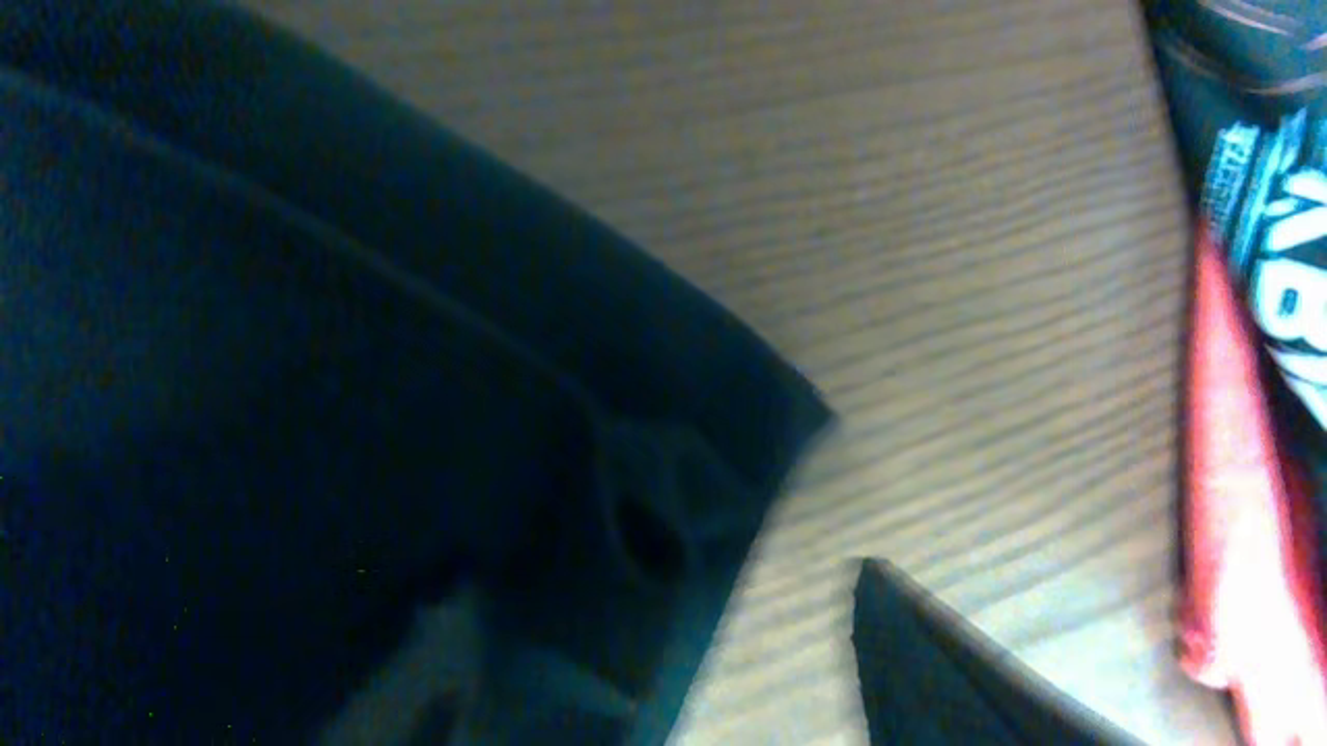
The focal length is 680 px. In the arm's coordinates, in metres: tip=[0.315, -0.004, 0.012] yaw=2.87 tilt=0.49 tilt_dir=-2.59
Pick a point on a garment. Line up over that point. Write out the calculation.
Garment: pixel (376, 396)
Where the gripper would land: (615, 566)
Gap right in the picture ≈ -0.037 m
Gap up in the picture ≈ 0.030 m
Picture right, in the arm's axes = (cos(yaw), sin(yaw)) = (cos(2.87), sin(2.87)) = (-0.963, 0.268)
Picture up, in the arm's axes = (-sin(yaw), cos(yaw)) = (-0.268, -0.963)
Move = gap right × picture right + gap up × picture up = -0.037 × (-0.963, 0.268) + 0.030 × (-0.268, -0.963) = (0.028, -0.039) m
Target = tip + move = (0.315, -0.004) + (0.028, -0.039) = (0.343, -0.043) m
Length of the move = √(0.028² + (-0.039)²) = 0.048 m
Lined up to begin with (within 0.02 m)? 0.048 ≥ 0.02, so no
